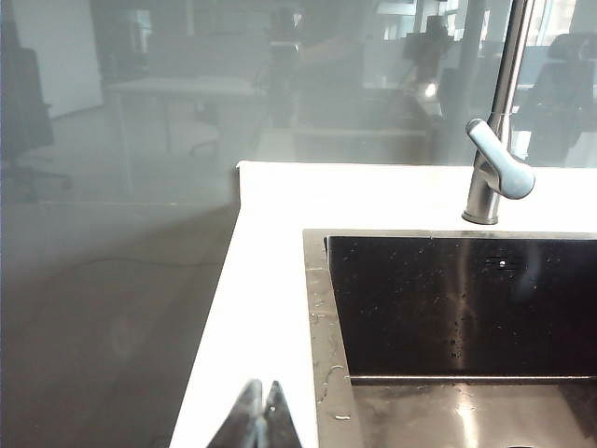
i need the depth for the surface at [355, 35]
I need it in mm. Just the number.
565
Estimate the distance between the camera and the surface at [143, 128]. I need it in mm. Just the number.
596
Depth comparison between the surface at [482, 290] and the surface at [138, 287]: which is farther?
surface at [138, 287]
Looking at this photo, is the surface at [395, 70] or the surface at [231, 304] farther from where the picture was taken?
surface at [395, 70]
